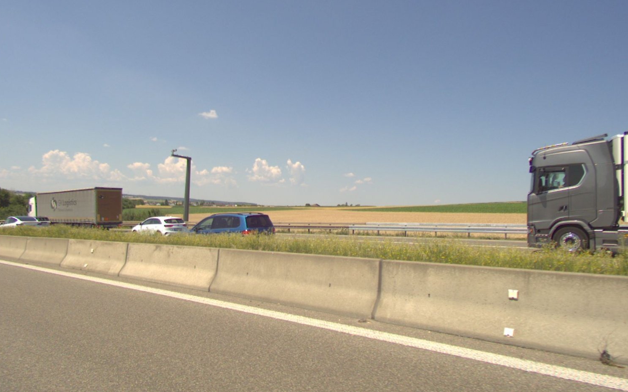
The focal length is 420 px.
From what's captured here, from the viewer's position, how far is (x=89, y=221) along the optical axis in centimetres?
3638

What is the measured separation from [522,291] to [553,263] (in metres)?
1.47

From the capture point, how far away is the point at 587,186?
48.7 ft

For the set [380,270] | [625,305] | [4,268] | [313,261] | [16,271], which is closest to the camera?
[625,305]

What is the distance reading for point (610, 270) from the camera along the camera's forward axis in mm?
5481

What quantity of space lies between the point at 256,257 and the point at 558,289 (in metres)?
4.52

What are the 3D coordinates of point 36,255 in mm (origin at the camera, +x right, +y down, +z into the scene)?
(-9238, 1920, 13320)

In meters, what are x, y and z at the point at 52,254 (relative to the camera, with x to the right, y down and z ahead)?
(-8.27, 1.80, 12.66)

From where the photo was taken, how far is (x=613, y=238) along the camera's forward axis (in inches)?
567

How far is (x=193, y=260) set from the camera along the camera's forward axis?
27.7 ft

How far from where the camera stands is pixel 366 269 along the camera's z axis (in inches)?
237

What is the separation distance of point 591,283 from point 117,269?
9.53 meters

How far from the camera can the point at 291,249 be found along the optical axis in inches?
331

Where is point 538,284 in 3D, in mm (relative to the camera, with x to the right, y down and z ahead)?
(2435, 944, 4738)

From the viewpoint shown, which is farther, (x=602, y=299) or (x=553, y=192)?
(x=553, y=192)

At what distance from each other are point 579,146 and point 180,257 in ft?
45.0

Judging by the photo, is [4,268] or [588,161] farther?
[588,161]

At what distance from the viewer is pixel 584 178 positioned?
1506 centimetres

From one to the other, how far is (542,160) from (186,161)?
36235 mm

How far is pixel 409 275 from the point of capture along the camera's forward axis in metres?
5.64

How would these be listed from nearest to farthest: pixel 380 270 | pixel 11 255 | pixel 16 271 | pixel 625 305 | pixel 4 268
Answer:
pixel 625 305 → pixel 380 270 → pixel 16 271 → pixel 4 268 → pixel 11 255

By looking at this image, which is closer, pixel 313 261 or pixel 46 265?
pixel 313 261

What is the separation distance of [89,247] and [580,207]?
51.6 feet
